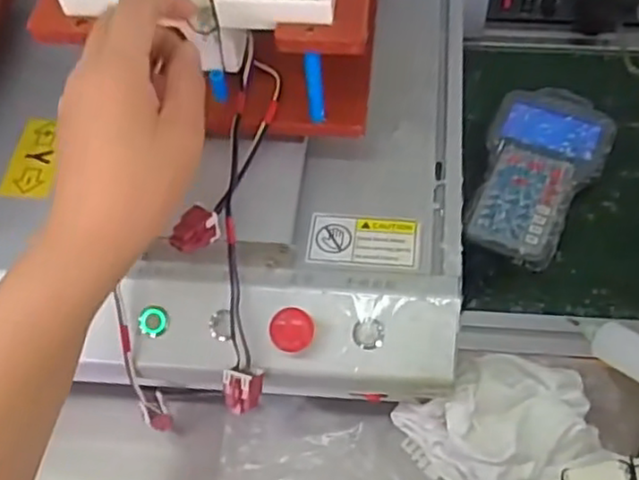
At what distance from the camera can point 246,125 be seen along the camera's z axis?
1.541 ft

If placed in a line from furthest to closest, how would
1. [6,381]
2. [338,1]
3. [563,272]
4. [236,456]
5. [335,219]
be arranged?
[563,272]
[236,456]
[335,219]
[338,1]
[6,381]

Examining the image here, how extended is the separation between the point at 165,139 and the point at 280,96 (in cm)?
13.7

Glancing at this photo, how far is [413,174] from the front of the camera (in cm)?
49.8

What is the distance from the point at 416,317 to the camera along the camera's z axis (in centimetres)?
44.3

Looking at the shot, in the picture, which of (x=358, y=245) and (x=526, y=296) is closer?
(x=358, y=245)

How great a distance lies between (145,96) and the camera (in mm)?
354

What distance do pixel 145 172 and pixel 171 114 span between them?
34 mm

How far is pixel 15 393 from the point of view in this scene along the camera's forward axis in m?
0.340

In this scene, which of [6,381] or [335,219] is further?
[335,219]

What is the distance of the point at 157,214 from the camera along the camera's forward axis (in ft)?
1.190

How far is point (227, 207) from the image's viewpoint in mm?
449

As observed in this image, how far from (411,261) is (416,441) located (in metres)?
0.153

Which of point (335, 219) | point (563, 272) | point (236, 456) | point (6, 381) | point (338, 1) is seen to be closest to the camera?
point (6, 381)

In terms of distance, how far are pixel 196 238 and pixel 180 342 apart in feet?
0.265

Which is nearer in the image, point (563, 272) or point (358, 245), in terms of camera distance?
point (358, 245)

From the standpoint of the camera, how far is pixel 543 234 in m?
0.587

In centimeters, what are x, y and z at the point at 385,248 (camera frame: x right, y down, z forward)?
(4.6, 0.7, 46.5)

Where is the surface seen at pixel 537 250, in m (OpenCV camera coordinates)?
(0.191, 0.010, 0.580)

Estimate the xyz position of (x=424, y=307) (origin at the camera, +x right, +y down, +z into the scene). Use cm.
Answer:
(7.0, 4.6, 44.2)

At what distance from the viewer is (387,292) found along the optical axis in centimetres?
44.4

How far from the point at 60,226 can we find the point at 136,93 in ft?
0.248

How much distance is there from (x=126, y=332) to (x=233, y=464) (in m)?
0.152
